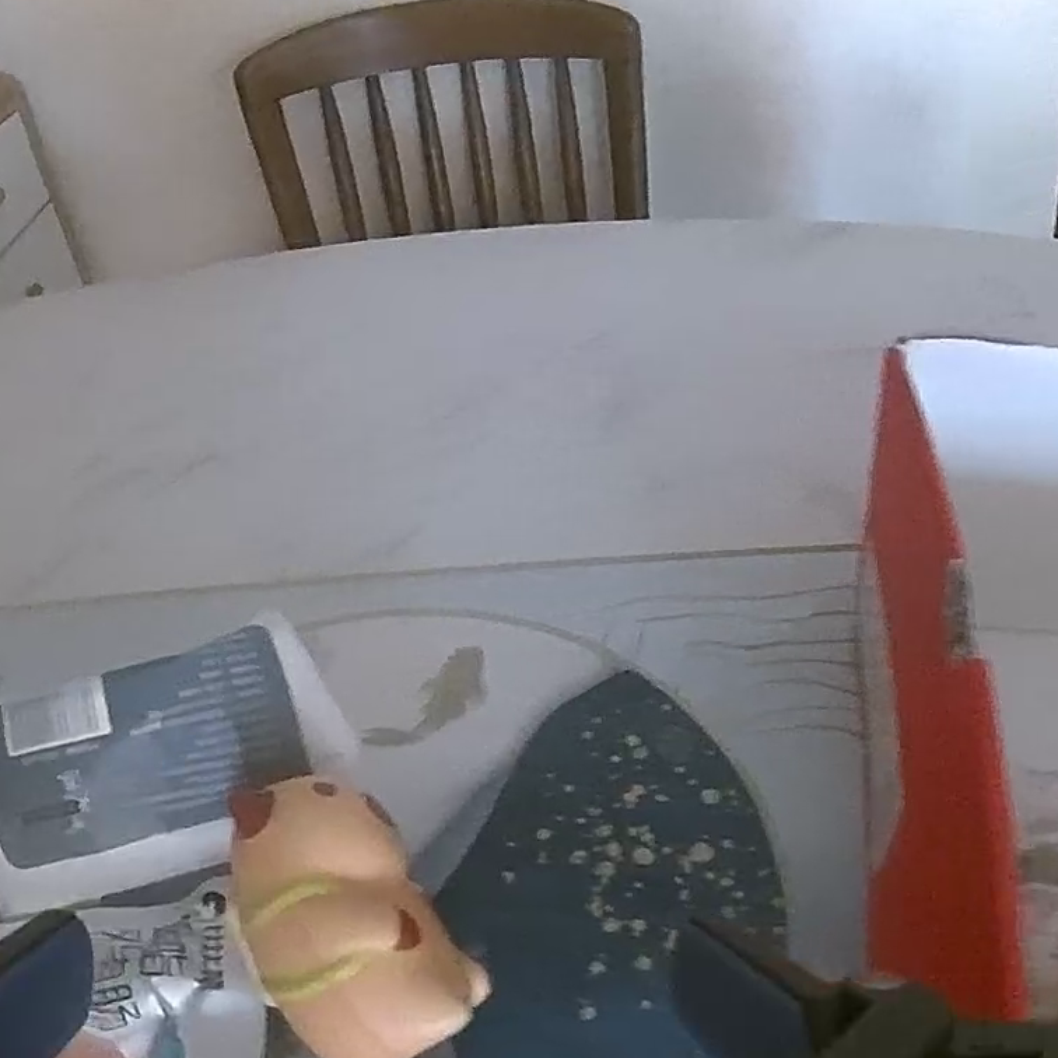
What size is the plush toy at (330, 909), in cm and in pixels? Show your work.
True span ≈ 7.4 cm
Opposite edges: (256, 789), (419, 1052)
Span in pixels = √((419 − 256)² + (1052 − 789)²) = 309 px
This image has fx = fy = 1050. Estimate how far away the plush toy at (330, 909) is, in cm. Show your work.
Depth = focal length × true span / span in pixels = 1050 × 7.4 / 309 = 25.1 cm
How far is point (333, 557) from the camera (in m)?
0.401
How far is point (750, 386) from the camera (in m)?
0.430
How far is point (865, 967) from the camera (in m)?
0.252
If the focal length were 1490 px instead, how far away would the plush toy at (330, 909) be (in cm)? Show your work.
Depth = focal length × true span / span in pixels = 1490 × 7.4 / 309 = 35.7 cm
